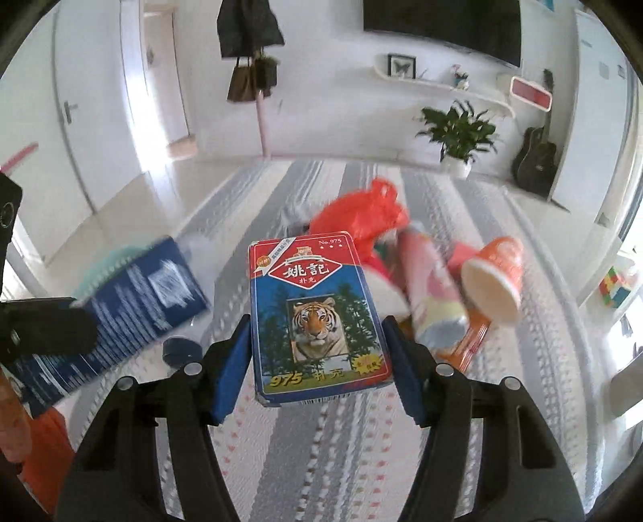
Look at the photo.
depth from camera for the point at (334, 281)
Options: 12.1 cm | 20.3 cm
12.1 cm
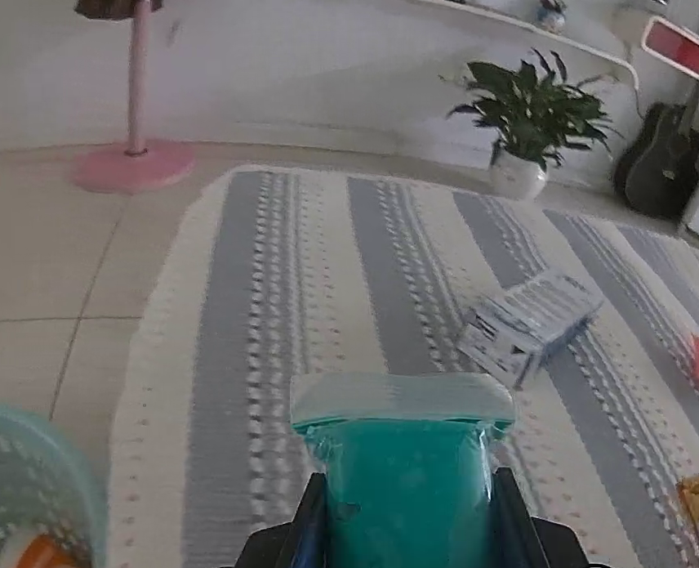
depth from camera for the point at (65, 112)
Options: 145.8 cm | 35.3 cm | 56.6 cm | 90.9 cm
145.8 cm
